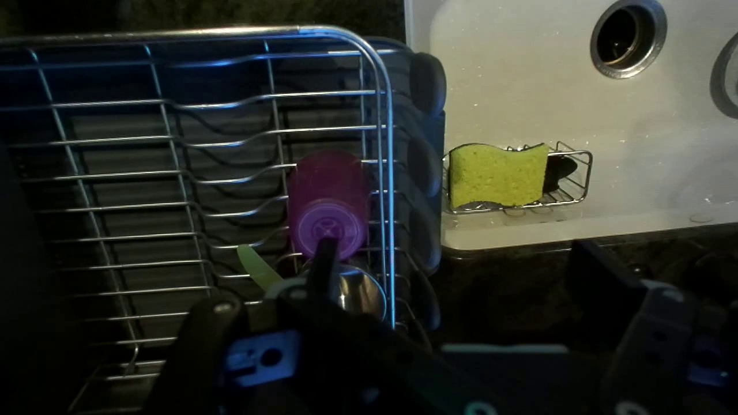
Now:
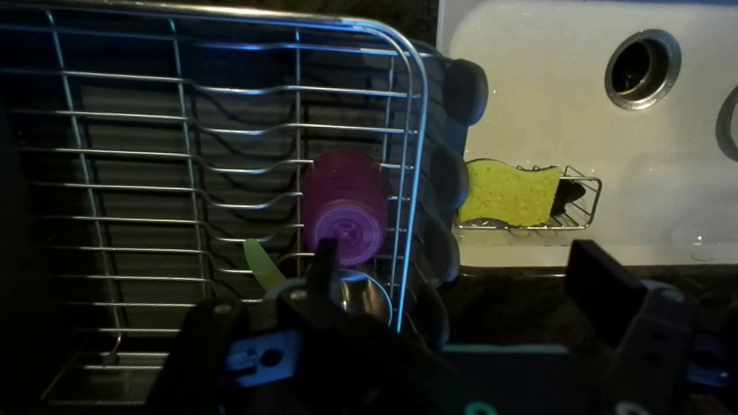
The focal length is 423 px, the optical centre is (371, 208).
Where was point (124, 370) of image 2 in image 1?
[144, 379]
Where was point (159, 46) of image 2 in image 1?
[138, 71]
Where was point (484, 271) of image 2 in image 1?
[481, 253]
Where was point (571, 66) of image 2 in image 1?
[553, 41]
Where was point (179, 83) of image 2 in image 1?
[160, 104]
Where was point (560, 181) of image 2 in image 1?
[549, 157]
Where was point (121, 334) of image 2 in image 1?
[138, 345]
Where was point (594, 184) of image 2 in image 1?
[584, 157]
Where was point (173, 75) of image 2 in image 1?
[154, 97]
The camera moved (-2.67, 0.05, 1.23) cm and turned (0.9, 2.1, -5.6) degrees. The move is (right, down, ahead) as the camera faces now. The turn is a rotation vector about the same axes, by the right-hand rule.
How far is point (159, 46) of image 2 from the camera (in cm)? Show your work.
Match in image 1: (138, 71)
Lens distortion: small
Corrected for the turn = (138, 71) rotated by (-0.9, -2.1, 5.6) degrees = (133, 52)
Shift in x = 133 − 159 = -26 px
Pixels from centre = 133 − 371 = -238 px
Depth = (focal length × move right − pixels from centre × move ahead) ÷ shift = (423 × (-2.67) − (-238) × 1.23) ÷ (-26) = (-1129.41 − (-292.74)) ÷ (-26) = -836.67 ÷ (-26) = 32.2 cm
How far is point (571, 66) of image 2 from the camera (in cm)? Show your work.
Match in image 1: (553, 41)
Lens distortion: small
Corrected for the turn = (553, 41) rotated by (-0.9, -2.1, 5.6) degrees = (549, 69)
Shift in x = 549 − 571 = -22 px
Pixels from centre = 549 − 371 = 178 px
Depth = (focal length × move right − pixels from centre × move ahead) ÷ shift = (423 × (-2.67) − 178 × 1.23) ÷ (-22) = (-1129.41 − 218.94) ÷ (-22) = -1348.35 ÷ (-22) = 61.3 cm
